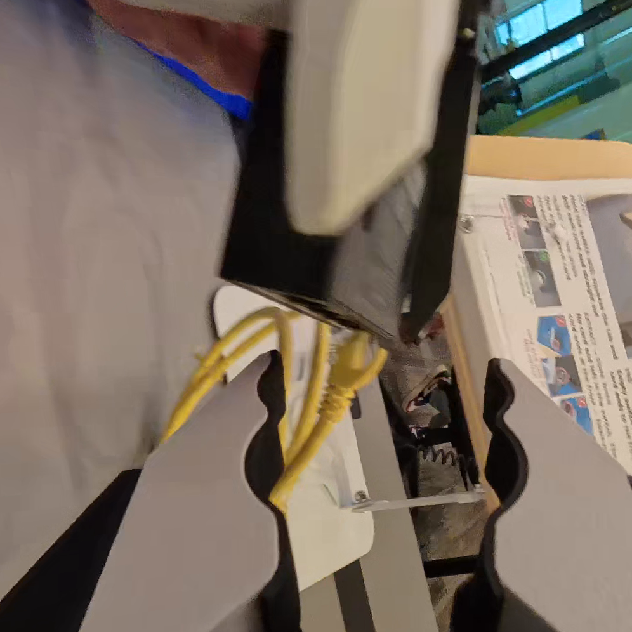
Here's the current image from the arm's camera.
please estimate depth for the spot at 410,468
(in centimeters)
196.6

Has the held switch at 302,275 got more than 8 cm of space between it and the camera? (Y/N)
Y

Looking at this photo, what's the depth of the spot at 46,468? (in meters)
0.239

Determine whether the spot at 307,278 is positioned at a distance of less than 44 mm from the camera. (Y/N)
N

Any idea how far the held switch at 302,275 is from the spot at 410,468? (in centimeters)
201.1

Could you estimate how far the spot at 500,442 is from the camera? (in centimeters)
9.7

